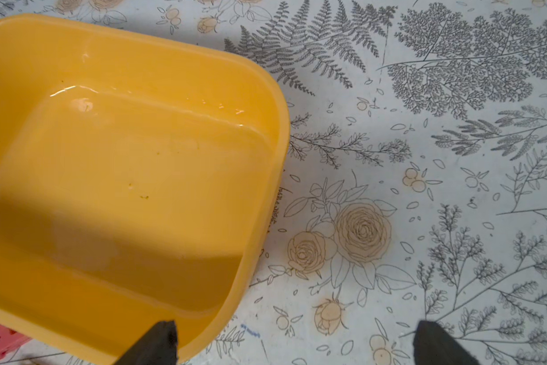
To open up space between the gripper and the red clothespin at (5, 340), which way should the gripper move sideways?
Right.
Which vertical direction in the frame moves the gripper toward the red clothespin at (5, 340)?
Down.
